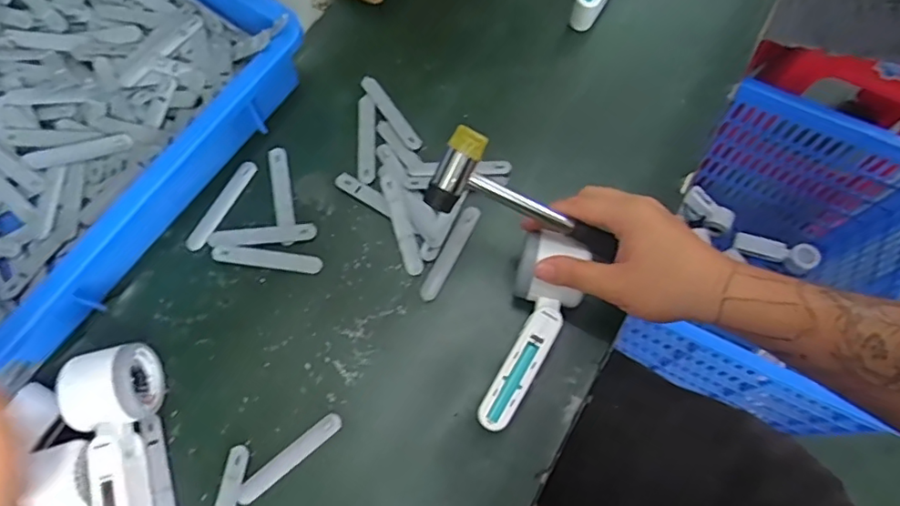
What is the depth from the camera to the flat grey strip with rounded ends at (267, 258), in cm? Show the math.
Edges: (211, 251), (322, 266)
Actual size across the view ~ 10.0 cm
Size in pixels = sqrt((322 - 211)**2 + (266 - 251)**2) = 112 px
Focal length ~ 560 px
Distance = focal length * actual size / size in pixels = 560 * 10.0 / 112 = 50.0 cm
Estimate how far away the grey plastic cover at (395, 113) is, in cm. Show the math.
Edges: (363, 76), (418, 149)
Actual size across the view ~ 8.9 cm
Size in pixels = sqrt((418 - 363)**2 + (149 - 76)**2) = 91 px
Distance = focal length * actual size / size in pixels = 560 * 8.9 / 91 = 54.8 cm
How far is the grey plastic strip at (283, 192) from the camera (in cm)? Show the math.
Edges: (276, 147), (286, 226)
Actual size across the view ~ 7.3 cm
Size in pixels = sqrt((286 - 276)**2 + (226 - 147)**2) = 80 px
Distance = focal length * actual size / size in pixels = 560 * 7.3 / 80 = 51.1 cm
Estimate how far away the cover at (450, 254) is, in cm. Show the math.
Edges: (475, 207), (423, 300)
Actual size across the view ~ 9.7 cm
Size in pixels = sqrt((475 - 423)**2 + (300 - 207)**2) = 107 px
Distance = focal length * actual size / size in pixels = 560 * 9.7 / 107 = 50.8 cm
